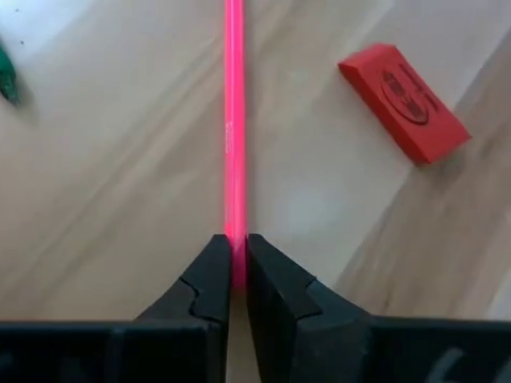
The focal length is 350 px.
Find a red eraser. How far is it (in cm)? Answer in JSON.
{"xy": [404, 101], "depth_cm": 12.1}
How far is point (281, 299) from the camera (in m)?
0.065
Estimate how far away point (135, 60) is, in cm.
12.5
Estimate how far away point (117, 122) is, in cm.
11.9
